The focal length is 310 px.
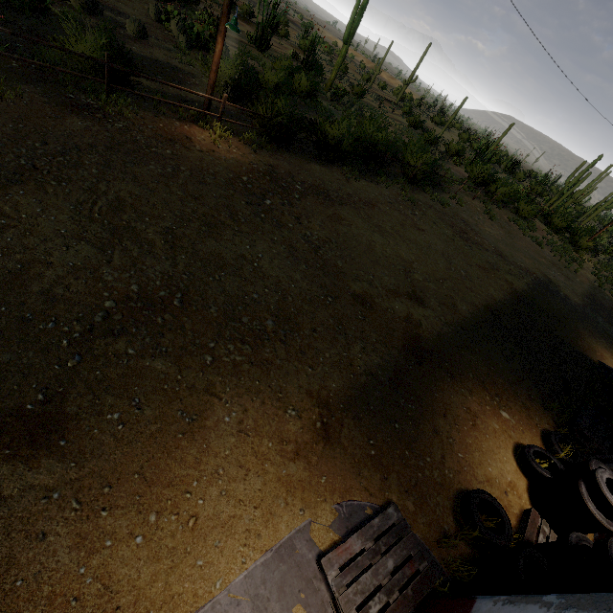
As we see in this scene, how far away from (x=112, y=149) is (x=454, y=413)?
8.42 m

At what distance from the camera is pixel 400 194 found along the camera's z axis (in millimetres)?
13266

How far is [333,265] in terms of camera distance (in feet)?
22.7

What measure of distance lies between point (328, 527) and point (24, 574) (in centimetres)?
262

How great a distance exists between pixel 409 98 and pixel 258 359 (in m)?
92.3

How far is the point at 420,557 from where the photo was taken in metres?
3.45

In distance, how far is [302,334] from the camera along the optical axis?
5.05 meters

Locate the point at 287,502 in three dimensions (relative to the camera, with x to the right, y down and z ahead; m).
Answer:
(-0.21, 2.15, 3.37)

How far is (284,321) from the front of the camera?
5.07 metres

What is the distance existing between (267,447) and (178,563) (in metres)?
1.30

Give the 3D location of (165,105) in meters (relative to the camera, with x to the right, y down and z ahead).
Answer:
(-3.98, -5.66, 8.64)

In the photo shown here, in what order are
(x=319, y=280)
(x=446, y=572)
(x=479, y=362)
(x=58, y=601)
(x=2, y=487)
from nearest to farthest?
(x=58, y=601) < (x=2, y=487) < (x=446, y=572) < (x=319, y=280) < (x=479, y=362)

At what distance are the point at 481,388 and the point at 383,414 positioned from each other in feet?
9.43

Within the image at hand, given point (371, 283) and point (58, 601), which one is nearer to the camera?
point (58, 601)

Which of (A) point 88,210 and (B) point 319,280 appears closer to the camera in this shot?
(A) point 88,210

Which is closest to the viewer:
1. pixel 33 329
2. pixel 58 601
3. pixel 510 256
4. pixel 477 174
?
pixel 58 601

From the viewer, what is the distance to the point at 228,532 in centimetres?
298

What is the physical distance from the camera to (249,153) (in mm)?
9391

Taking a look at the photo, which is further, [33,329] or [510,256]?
[510,256]

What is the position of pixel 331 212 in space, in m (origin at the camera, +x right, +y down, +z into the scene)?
(0.73, -2.73, 8.88)

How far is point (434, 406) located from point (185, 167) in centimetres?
727

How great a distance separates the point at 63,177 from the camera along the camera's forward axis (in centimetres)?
514

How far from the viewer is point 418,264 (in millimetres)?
8883
